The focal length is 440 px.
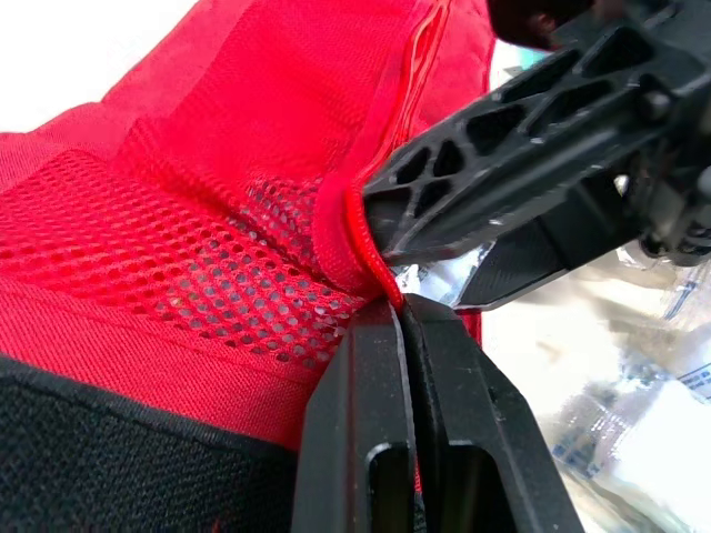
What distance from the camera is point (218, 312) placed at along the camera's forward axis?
98mm

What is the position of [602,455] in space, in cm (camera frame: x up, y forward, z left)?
(-5.8, 13.2, -7.5)

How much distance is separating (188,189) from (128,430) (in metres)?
0.067

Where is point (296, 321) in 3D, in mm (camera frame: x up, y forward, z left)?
(-12, 99, 14)

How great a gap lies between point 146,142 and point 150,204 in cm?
3.1

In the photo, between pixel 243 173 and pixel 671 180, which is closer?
pixel 671 180

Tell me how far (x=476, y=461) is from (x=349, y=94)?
0.410 feet

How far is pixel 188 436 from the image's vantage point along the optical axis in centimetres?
8.2

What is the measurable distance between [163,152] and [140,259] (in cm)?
4.5

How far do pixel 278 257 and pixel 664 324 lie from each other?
140 mm

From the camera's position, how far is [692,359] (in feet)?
0.487

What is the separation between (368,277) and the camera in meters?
0.093

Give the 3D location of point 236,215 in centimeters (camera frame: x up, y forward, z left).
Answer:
(1.3, 11.6, 3.2)

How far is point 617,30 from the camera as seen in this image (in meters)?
0.088

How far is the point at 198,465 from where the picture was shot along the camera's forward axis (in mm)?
81

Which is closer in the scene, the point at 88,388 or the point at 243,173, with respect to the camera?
the point at 88,388

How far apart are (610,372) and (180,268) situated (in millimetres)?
138

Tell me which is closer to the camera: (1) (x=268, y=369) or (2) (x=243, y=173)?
(1) (x=268, y=369)

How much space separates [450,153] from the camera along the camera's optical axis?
92mm

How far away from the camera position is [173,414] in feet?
0.274

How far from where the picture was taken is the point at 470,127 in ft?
0.295
